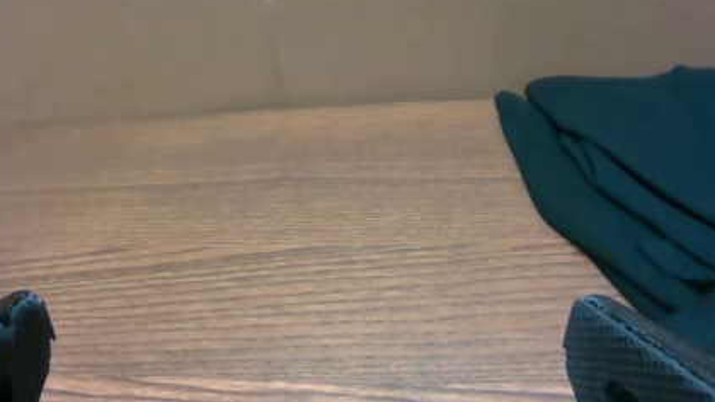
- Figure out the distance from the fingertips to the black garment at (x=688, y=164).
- About 43.4 centimeters
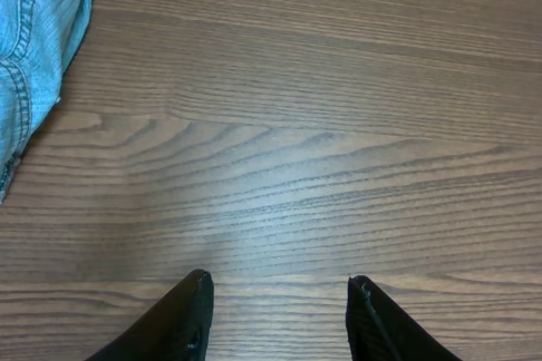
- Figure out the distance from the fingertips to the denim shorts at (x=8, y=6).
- About 25.8 centimeters
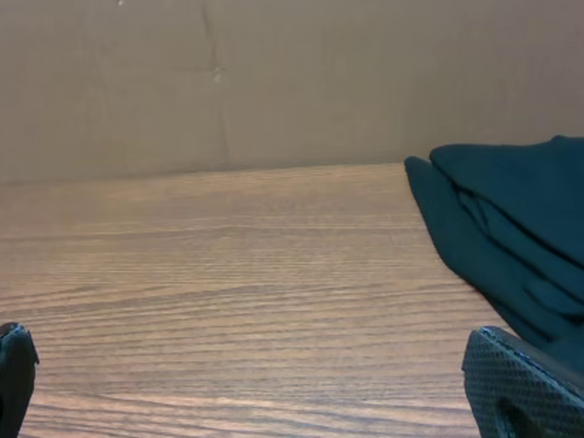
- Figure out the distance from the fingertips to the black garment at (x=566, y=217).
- About 43.4 centimeters
